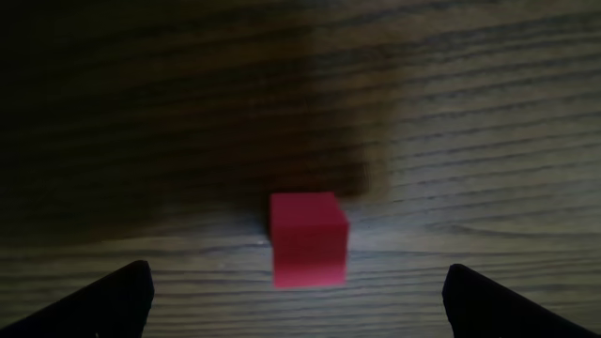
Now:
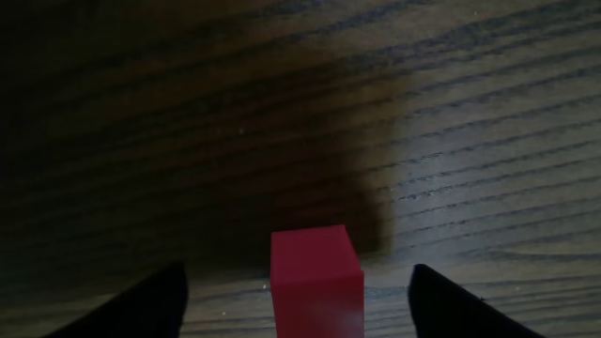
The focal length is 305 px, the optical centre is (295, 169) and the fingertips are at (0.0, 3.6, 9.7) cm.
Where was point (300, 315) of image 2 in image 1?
[295, 254]
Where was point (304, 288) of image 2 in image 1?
[300, 231]
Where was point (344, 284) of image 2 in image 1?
[332, 231]
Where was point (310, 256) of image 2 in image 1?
[304, 210]
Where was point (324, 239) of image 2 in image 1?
[316, 200]
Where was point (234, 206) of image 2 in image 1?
[241, 167]
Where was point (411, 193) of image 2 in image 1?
[390, 169]
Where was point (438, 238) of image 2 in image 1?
[409, 211]
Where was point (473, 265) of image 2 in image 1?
[437, 236]
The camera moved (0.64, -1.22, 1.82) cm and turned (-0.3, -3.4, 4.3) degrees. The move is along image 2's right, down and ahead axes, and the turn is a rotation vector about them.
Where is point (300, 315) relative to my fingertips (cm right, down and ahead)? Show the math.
Match in image 1: (295, 254)
Lens distortion: small
Without the rotation = (295, 254) rotated by (0.3, 3.4, -4.3) degrees = (319, 252)
Disparity in y = 252 − 315 = -63 px
Pixels from centre = 252 − 169 = 83 px
Depth = (focal length × move down − pixels from centre × move ahead) / disparity = (305 × (-1.22) − 83 × 1.82) / (-63) = (-372.1 − 151.06) / (-63) = -523.16 / (-63) = 8.3 cm
Right of the camera = (x − centre x) × depth / focal length = (300 − 295) × 8.3 / 305 = 0.1 cm
Down from the camera = (y − centre y) × depth / focal length = (315 − 169) × 8.3 / 305 = 4.0 cm
Offset = (right, down, depth) − fingertips = (0.1, 4.0, 8.3) − (0.0, 3.6, 9.7) = (0.1, 0.4, -1.4) cm
Between the fingers? yes
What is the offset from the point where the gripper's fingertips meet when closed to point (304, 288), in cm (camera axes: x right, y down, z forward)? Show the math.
Match in image 1: (300, 231)
Lens distortion: small
Without the rotation = (300, 231) rotated by (0.3, 3.4, -4.3) degrees = (323, 228)
Disparity in y = 228 − 288 = -60 px
Pixels from centre = 228 − 169 = 59 px
Depth = (focal length × move down − pixels from centre × move ahead) / disparity = (305 × (-1.22) − 59 × 1.82) / (-60) = (-372.1 − 107.38) / (-60) = -479.48 / (-60) = 8.0 cm
Right of the camera = (x − centre x) × depth / focal length = (304 − 295) × 8.0 / 305 = 0.2 cm
Down from the camera = (y − centre y) × depth / focal length = (288 − 169) × 8.0 / 305 = 3.1 cm
Offset = (right, down, depth) − fingertips = (0.2, 3.1, 8.0) − (0.0, 3.6, 9.7) = (0.2, -0.5, -1.7) cm
Between the fingers? maybe
